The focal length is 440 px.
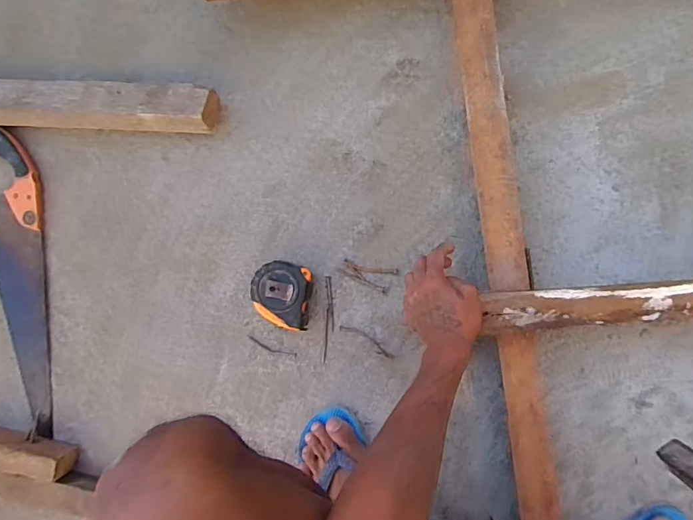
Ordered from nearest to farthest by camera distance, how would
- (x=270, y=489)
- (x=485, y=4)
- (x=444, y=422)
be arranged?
(x=270, y=489)
(x=444, y=422)
(x=485, y=4)

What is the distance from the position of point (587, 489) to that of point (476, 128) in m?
0.485

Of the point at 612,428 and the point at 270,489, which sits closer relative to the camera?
the point at 270,489

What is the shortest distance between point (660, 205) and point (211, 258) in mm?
608

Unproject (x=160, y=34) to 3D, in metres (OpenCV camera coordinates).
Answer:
(-0.275, -0.334, 0.664)

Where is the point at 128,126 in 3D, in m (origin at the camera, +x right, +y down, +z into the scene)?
(-0.304, -0.187, 0.628)

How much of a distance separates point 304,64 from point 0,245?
53.1 cm

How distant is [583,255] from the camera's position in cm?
56.5

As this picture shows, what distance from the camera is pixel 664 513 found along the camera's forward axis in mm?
542

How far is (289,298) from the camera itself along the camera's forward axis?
582mm

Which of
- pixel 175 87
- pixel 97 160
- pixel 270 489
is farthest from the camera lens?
pixel 97 160

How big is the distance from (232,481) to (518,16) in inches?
24.80

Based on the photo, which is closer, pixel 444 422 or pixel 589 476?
pixel 444 422

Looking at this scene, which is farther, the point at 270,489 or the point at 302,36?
the point at 302,36

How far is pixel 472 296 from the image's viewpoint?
0.485m

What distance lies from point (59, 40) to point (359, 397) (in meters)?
0.689

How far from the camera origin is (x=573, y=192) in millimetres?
565

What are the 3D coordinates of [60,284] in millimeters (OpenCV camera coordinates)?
(-434, 37, 685)

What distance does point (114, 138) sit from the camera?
0.667 metres

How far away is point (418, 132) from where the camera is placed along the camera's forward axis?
60.4cm

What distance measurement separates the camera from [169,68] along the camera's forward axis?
654mm

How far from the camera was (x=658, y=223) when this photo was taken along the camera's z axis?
0.550 metres

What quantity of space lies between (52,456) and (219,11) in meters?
0.694
